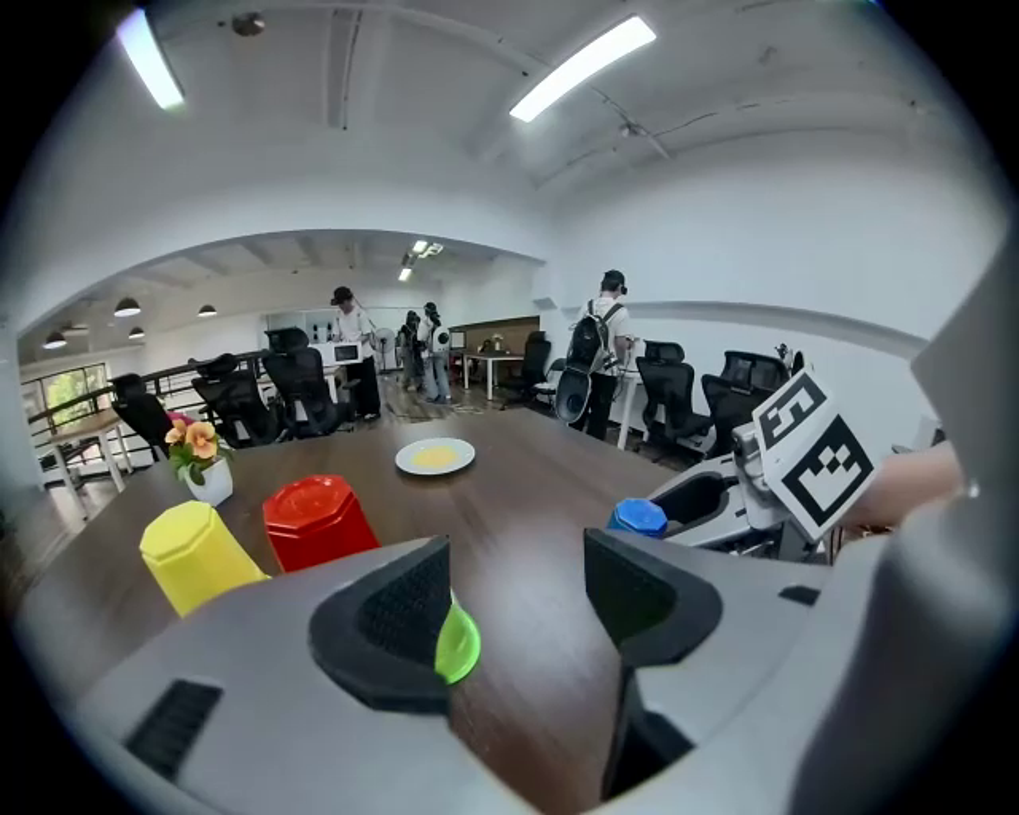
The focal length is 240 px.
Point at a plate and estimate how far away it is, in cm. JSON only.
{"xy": [437, 456], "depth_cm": 46.5}
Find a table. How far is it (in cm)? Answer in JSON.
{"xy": [524, 487], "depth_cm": 38.3}
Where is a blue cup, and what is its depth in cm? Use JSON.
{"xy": [640, 518], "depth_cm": 18.6}
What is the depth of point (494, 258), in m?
3.990
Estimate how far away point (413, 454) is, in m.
0.461
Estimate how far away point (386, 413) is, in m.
3.090
